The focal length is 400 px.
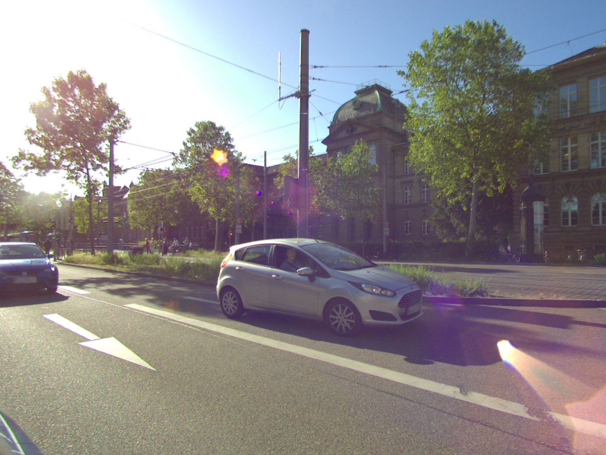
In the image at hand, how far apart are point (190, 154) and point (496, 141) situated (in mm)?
25279

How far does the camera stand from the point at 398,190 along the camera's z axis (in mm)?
62409

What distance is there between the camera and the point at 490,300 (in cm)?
811

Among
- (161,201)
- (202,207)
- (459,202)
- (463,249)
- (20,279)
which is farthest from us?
(161,201)

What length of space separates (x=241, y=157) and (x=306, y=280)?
3433 centimetres

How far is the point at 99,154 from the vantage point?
2370 centimetres

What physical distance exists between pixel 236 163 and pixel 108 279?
22.5 metres

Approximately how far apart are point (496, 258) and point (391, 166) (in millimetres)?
37220

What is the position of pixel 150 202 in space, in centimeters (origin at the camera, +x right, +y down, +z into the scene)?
(-2656, -415, 7043)

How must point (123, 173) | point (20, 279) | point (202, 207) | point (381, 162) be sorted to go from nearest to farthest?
point (20, 279)
point (123, 173)
point (202, 207)
point (381, 162)

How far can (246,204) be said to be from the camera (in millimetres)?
46144

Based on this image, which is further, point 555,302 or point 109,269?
point 109,269

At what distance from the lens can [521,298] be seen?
27.4 ft

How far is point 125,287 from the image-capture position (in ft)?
43.3

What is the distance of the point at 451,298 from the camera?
840 cm

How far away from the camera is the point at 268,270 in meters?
6.77

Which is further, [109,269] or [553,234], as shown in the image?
[553,234]

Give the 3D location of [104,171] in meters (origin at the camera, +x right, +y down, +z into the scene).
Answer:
(-12.86, -3.48, 26.26)

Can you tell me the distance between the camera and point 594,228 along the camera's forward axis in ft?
104

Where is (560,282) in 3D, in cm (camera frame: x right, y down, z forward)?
(798, 166, 1192)

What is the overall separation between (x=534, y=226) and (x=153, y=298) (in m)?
24.2

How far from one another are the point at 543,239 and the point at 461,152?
7937mm

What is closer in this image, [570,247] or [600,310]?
[600,310]
